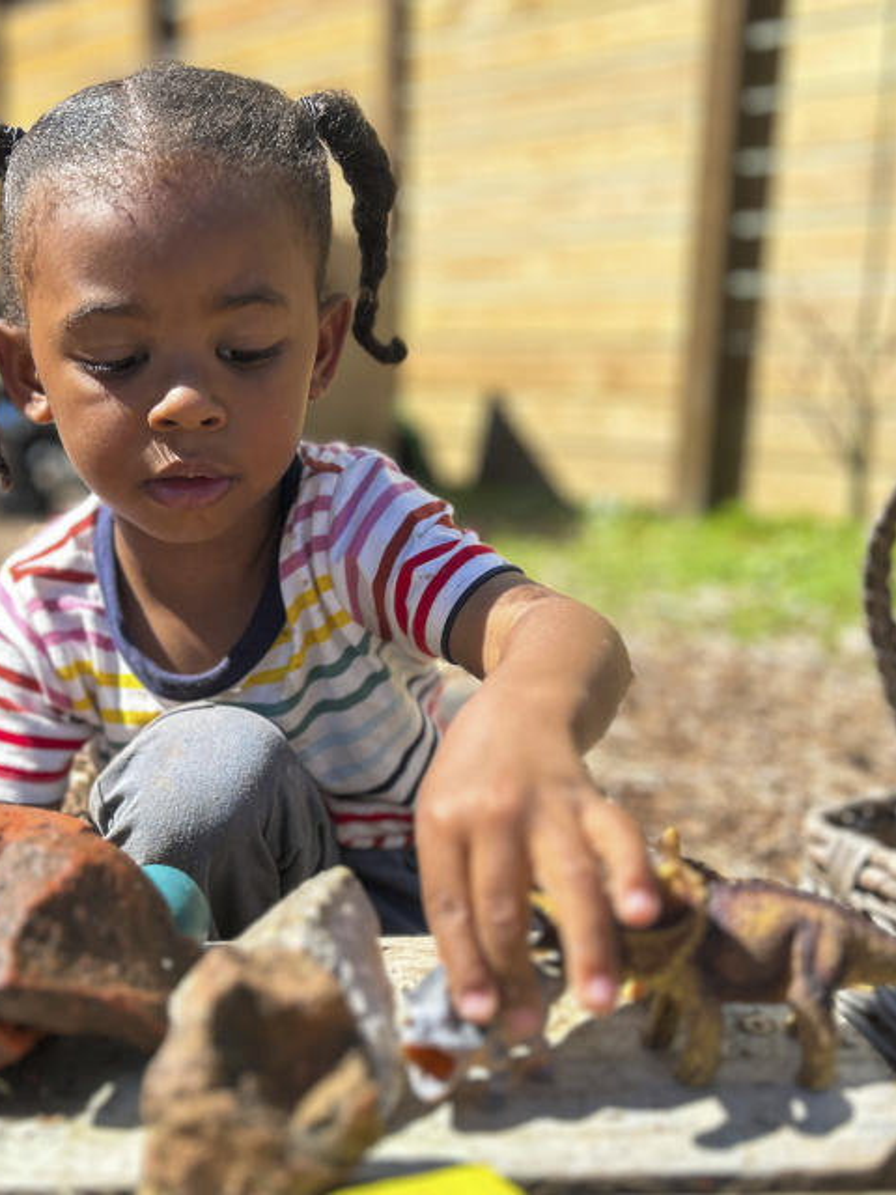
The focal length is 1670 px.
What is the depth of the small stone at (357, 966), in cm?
49.3
